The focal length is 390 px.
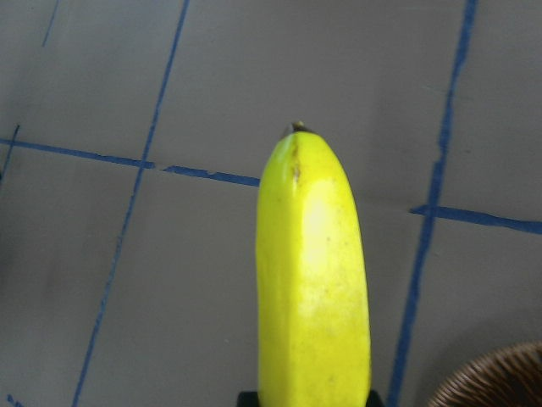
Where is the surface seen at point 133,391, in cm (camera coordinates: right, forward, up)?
(-17.3, 48.9, -23.6)

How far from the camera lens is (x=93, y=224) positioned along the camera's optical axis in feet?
1.961

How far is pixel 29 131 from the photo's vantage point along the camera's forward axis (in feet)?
2.500

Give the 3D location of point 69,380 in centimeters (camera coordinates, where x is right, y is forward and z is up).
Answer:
(-28.8, 55.4, -25.3)

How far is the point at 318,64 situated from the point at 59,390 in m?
0.569

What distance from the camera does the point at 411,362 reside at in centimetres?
33.7

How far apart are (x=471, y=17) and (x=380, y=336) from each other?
0.311 m

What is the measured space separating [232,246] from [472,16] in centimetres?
34.0

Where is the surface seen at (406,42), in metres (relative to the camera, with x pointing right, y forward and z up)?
(0.138, 0.400, 0.163)

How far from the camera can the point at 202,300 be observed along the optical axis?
46.3cm

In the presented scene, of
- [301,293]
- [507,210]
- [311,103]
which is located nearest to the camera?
[301,293]

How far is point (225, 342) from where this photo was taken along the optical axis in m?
0.435

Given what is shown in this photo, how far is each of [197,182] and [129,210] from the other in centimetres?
12.8

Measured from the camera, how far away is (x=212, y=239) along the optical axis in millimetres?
475

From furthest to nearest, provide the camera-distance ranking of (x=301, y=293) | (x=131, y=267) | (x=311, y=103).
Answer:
(x=131, y=267) > (x=311, y=103) > (x=301, y=293)

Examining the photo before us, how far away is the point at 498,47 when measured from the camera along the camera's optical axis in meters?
0.353

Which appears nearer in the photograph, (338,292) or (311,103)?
(338,292)

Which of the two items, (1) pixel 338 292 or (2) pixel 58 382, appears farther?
(2) pixel 58 382

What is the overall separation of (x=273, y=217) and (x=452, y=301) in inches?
10.38

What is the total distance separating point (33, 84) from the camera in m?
0.792

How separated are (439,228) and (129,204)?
414mm

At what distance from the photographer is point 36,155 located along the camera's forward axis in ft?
2.385

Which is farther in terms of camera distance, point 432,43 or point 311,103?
point 311,103
